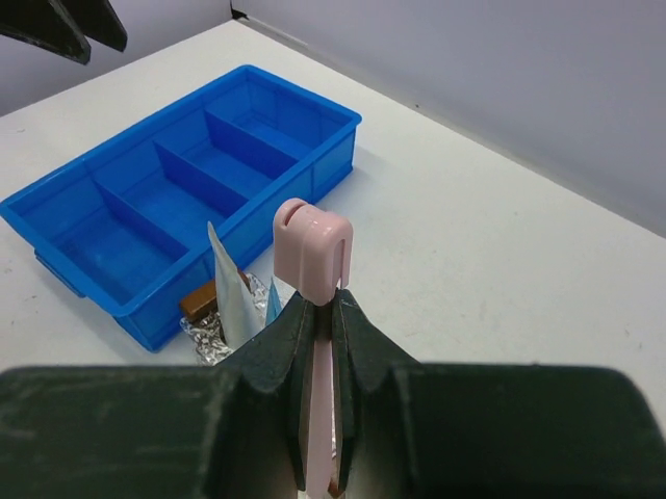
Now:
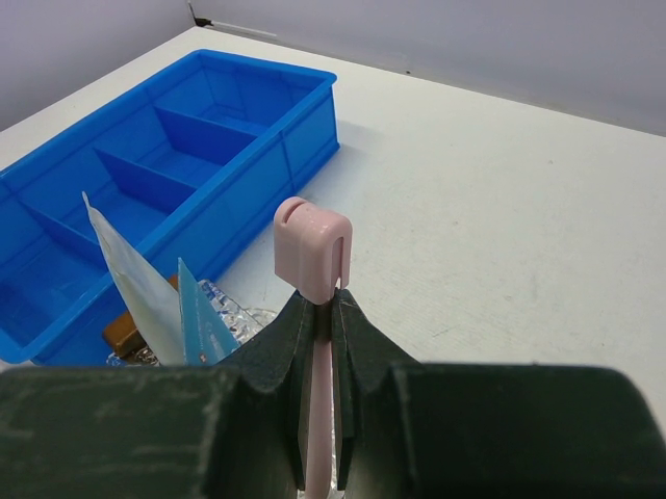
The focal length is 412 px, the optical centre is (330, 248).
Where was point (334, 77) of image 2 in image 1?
[360, 118]
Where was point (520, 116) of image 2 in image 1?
[500, 169]
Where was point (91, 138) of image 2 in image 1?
[153, 133]
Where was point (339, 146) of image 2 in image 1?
[353, 168]
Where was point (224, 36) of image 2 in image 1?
[260, 38]
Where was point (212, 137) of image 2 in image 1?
[251, 147]
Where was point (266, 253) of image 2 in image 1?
hidden
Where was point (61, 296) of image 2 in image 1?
[118, 261]
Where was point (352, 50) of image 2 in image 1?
[372, 75]
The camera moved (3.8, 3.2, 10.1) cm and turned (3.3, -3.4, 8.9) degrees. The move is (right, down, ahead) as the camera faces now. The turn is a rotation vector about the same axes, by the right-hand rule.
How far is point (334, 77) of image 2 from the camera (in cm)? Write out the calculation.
Same point in image 1: (360, 118)
Lens distortion: small
With the camera's turn undone = (360, 118) rotated by (-3.3, 3.4, -8.9) degrees = (365, 138)
Parallax in y = 138 − 77 = 61 px
Pixels from centre = 138 − 248 = -110 px
Depth = (focal length × move down − pixels from centre × move ahead) ÷ parallax = (412 × 3.2 − (-110) × 10.1) ÷ 61 = (1318.4 − (-1111)) ÷ 61 = 2429.4 ÷ 61 = 39.8 cm
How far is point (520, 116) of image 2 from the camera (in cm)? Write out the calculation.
Same point in image 1: (500, 169)
Lens distortion: small
With the camera's turn undone = (500, 169) rotated by (-3.3, 3.4, -8.9) degrees = (514, 164)
Parallax in y = 164 − 116 = 48 px
Pixels from centre = 164 − 248 = -84 px
Depth = (focal length × move down − pixels from centre × move ahead) ÷ parallax = (412 × 3.2 − (-84) × 10.1) ÷ 48 = (1318.4 − (-848.4)) ÷ 48 = 2166.8 ÷ 48 = 45.1 cm
